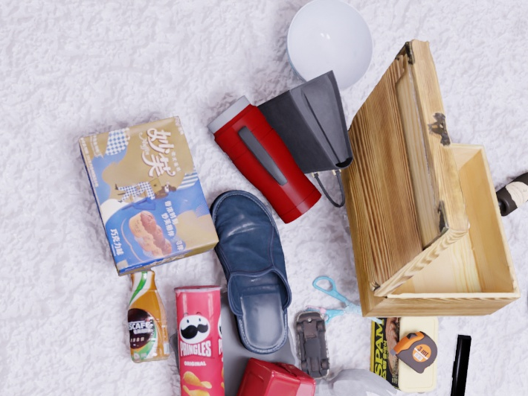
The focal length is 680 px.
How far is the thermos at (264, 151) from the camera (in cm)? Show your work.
Edge pixels: (225, 109), (305, 212)
Physical size across the line of sight ≈ 20.3 cm
Size in pixels = sqrt((305 - 225)^2 + (212 - 109)^2) = 130 px
Distance from the camera = focal length * physical size / size in pixels = 680 * 20.3 / 130 = 106.2 cm
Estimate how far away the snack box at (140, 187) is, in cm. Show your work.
Edge pixels: (128, 127), (169, 261)
Physical size across the line of sight ≈ 21.1 cm
Size in pixels = sqrt((169 - 128)^2 + (261 - 127)^2) = 140 px
Distance from the camera = focal length * physical size / size in pixels = 680 * 21.1 / 140 = 102.5 cm
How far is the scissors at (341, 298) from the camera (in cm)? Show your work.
Edge pixels: (323, 275), (381, 324)
Physical size across the line of sight ≈ 12.8 cm
Size in pixels = sqrt((381 - 323)^2 + (324 - 275)^2) = 76 px
Distance from the camera = focal length * physical size / size in pixels = 680 * 12.8 / 76 = 114.5 cm
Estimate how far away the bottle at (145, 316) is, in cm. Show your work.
Edge pixels: (141, 271), (151, 361)
Physical size across the line of sight ≈ 13.9 cm
Size in pixels = sqrt((151 - 141)^2 + (361 - 271)^2) = 91 px
Distance from the camera = focal length * physical size / size in pixels = 680 * 13.9 / 91 = 103.9 cm
